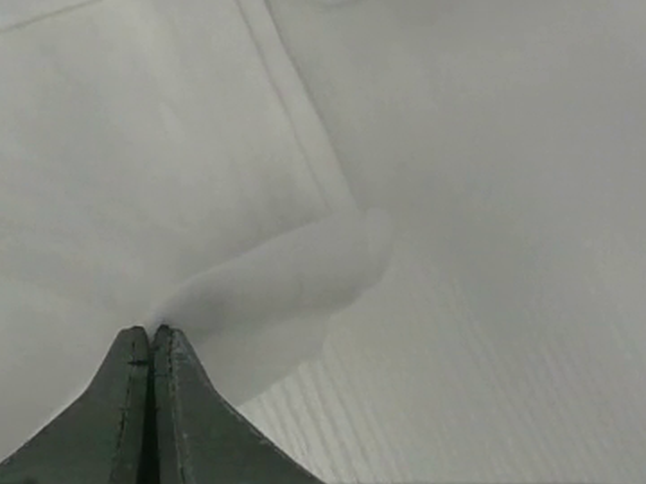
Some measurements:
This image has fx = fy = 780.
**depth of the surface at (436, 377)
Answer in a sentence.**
From the lens, the surface at (436, 377) is about 23.4 cm away.

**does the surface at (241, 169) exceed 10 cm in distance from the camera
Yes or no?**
Yes.

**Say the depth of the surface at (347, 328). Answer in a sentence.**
The estimated depth of the surface at (347, 328) from the camera is 23.2 cm.

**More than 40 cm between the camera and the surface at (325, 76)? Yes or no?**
No.

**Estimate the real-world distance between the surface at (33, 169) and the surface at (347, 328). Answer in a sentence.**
The 3D distance between the surface at (33, 169) and the surface at (347, 328) comes to 10.5 cm.

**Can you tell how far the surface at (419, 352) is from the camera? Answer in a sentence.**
The camera's distance to the surface at (419, 352) comes out to 23.4 cm.

